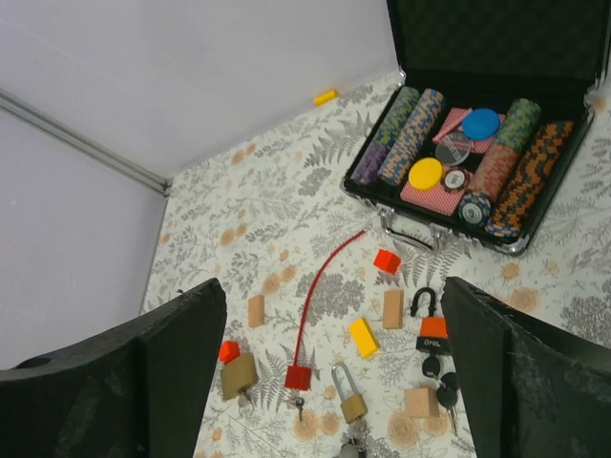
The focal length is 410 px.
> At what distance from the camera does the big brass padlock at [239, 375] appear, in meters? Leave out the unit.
0.659
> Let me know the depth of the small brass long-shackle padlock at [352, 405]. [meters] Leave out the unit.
0.521
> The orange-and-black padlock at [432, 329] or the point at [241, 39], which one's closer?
orange-and-black padlock at [432, 329]
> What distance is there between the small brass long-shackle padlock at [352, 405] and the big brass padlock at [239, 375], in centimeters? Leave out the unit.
21.5
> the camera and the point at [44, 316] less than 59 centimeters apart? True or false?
false
